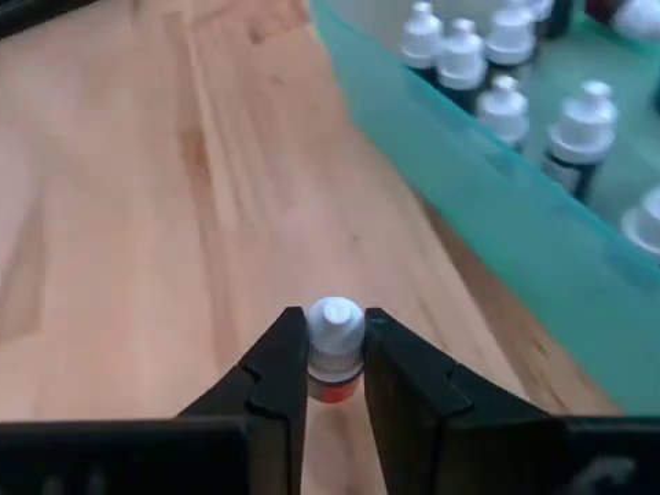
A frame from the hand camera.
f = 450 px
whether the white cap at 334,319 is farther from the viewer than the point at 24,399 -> no
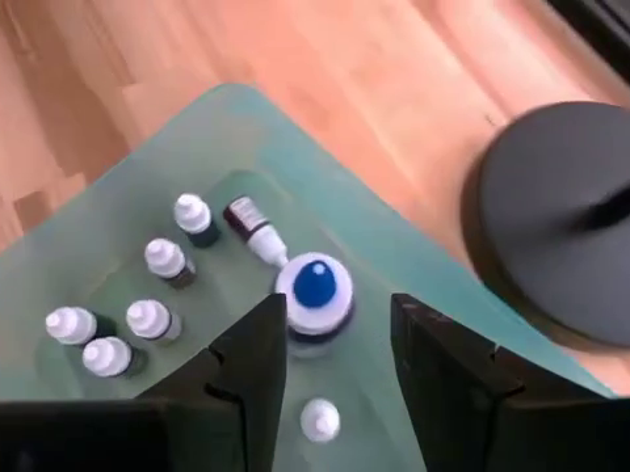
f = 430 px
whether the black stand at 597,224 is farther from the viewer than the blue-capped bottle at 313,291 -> yes
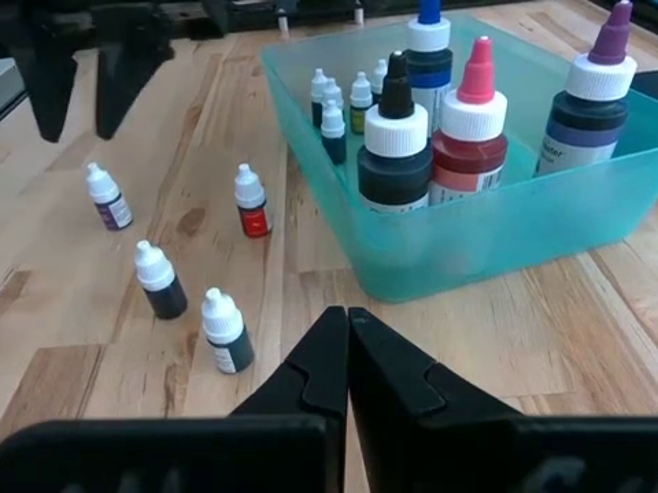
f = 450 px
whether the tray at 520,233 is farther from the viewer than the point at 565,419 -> yes
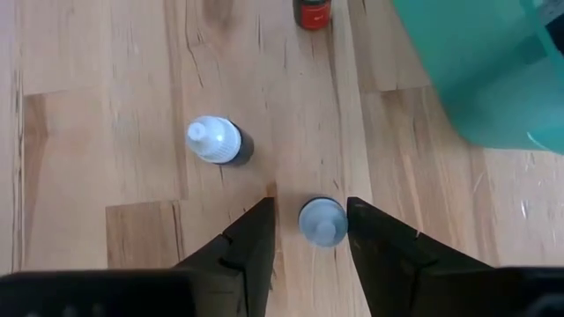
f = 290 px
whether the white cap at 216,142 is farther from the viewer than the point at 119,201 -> no
